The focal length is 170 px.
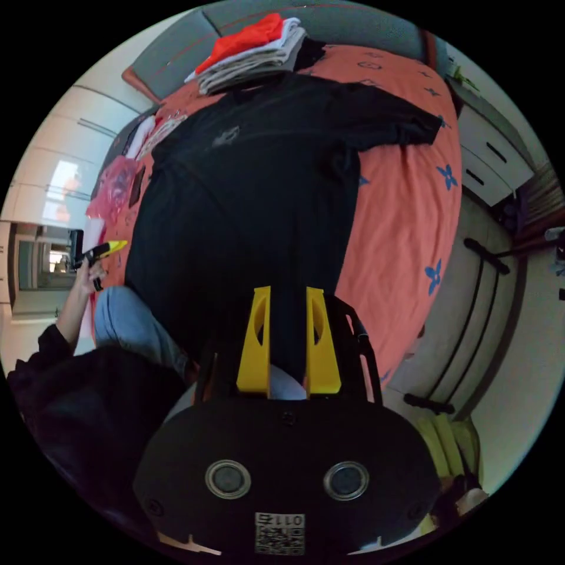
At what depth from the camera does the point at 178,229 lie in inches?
14.14

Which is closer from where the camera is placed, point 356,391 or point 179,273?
point 356,391

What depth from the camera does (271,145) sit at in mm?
279

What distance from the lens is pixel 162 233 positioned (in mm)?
383

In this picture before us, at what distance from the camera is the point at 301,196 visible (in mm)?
257

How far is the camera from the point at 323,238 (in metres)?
0.255

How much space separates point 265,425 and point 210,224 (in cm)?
36.8

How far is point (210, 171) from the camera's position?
32.7cm

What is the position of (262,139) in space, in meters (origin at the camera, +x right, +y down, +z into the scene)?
(-0.050, -0.341, 0.288)

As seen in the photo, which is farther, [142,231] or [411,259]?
[142,231]

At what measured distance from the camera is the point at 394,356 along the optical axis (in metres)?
0.247

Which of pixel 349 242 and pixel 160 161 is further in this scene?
pixel 160 161

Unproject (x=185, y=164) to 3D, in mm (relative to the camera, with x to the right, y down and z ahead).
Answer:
(-300, -375, 365)

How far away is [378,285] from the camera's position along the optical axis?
0.776 ft

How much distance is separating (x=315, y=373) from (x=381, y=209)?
26.9cm

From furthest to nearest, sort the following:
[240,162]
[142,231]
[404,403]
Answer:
[404,403] > [142,231] > [240,162]

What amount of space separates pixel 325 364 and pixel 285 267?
222 millimetres

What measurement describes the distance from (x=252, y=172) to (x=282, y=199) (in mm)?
105

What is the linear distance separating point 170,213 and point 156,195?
0.475 ft

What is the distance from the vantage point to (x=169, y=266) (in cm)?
37.0

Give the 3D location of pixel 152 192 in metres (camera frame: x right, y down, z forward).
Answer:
(-0.451, -0.328, 0.405)

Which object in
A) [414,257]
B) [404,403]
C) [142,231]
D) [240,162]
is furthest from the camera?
[404,403]

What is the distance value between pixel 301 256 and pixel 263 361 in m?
0.220
